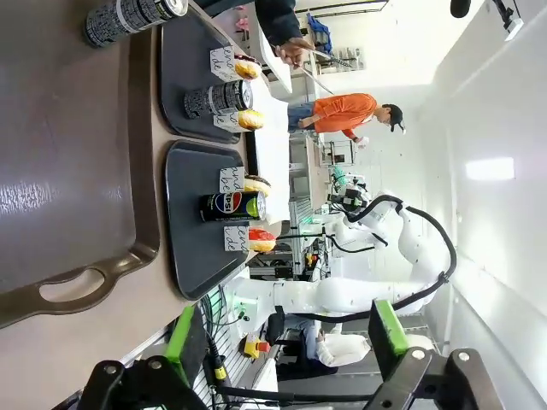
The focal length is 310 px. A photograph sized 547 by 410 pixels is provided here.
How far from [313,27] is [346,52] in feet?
2.56

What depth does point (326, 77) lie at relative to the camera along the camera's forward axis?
4954mm

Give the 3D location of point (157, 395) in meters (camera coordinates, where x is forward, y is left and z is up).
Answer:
(0.091, 0.041, -0.066)

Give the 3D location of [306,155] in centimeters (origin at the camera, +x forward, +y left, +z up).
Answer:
(311.4, -33.5, 55.3)

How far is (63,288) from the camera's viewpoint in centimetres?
24.4

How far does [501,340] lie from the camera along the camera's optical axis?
8.038 ft

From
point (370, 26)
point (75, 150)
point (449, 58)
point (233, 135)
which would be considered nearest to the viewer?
point (75, 150)

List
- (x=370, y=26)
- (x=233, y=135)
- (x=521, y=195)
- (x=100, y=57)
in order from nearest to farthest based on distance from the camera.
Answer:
(x=100, y=57) < (x=233, y=135) < (x=521, y=195) < (x=370, y=26)

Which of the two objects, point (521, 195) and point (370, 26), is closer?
point (521, 195)

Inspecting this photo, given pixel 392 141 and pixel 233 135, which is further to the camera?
pixel 392 141

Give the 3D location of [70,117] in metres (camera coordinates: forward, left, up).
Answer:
(0.266, 0.212, 0.096)

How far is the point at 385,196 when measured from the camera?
119.3 cm

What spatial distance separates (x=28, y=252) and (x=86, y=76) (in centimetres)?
20.2

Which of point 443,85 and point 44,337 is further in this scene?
point 443,85

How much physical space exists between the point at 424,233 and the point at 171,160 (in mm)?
895

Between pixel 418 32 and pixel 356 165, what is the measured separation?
2.58 meters

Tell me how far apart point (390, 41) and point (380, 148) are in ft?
6.16

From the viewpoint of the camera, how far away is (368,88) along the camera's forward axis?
474.9 centimetres

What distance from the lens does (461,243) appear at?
12.234 feet

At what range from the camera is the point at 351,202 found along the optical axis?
127.2cm

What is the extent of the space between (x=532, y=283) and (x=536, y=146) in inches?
49.25

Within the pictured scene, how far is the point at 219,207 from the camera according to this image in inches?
20.99

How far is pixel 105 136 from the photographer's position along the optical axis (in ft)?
1.05
